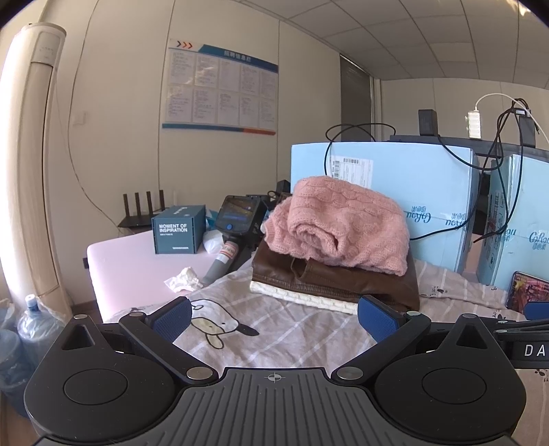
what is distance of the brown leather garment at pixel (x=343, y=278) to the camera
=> Around 31.9 centimeters.
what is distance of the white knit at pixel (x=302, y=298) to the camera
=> Around 35.8 centimeters.
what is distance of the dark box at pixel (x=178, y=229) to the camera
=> Around 58.4 centimeters.
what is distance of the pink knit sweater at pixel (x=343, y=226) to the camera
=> Around 33.0 centimeters.
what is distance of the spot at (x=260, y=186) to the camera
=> Around 233.3 centimeters.
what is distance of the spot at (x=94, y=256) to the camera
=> Around 55.3 centimeters.
